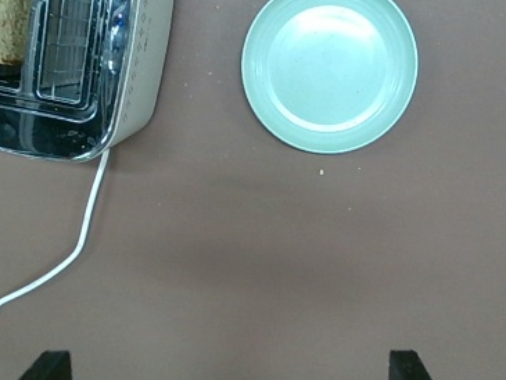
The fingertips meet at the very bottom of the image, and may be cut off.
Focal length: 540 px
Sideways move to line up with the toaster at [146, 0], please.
With respect to the gripper tips, the lateral displacement of the toaster is 97 mm to the left.
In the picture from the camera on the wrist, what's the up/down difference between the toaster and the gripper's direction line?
In end-effector coordinates, the vertical delta from the gripper's pointing axis to the toaster is 174 mm up.
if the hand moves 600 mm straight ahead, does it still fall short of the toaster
no
